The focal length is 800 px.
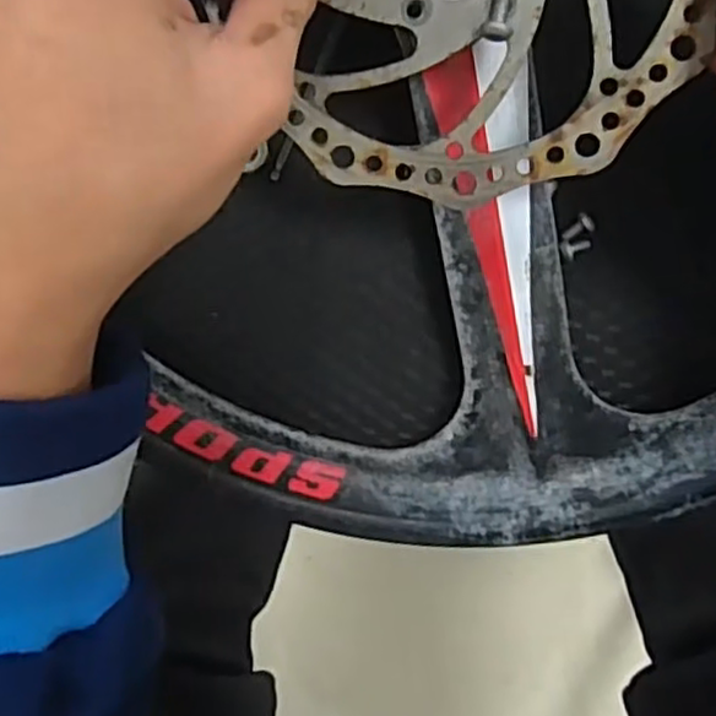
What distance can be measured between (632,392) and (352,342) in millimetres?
107

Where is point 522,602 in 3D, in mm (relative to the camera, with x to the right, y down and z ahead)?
(164, 235, 847)

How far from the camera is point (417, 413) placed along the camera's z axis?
0.317 metres

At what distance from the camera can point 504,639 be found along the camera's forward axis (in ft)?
2.807

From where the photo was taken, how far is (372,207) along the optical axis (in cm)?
29.2

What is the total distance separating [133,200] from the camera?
0.159 meters

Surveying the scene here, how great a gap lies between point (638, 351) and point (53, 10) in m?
0.238

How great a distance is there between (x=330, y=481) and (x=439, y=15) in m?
0.173

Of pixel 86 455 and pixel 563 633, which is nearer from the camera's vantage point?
pixel 86 455

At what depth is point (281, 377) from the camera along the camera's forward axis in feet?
1.048

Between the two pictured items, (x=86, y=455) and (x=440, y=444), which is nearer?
(x=86, y=455)

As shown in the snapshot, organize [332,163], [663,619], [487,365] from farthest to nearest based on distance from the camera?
[663,619]
[487,365]
[332,163]

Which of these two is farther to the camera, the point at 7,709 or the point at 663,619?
the point at 663,619

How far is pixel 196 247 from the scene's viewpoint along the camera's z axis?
0.994 ft

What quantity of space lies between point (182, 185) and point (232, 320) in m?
0.151

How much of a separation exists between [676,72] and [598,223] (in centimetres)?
8.4

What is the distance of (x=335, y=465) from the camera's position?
1.016 ft

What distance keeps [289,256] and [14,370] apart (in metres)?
0.154

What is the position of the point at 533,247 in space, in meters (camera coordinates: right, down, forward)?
(0.061, -0.039, 0.273)

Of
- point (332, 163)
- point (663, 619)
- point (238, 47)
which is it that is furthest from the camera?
point (663, 619)

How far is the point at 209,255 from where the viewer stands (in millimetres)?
305

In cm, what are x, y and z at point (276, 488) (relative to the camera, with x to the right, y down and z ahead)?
(-3.0, 4.6, 30.6)

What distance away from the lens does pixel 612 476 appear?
30.0 centimetres
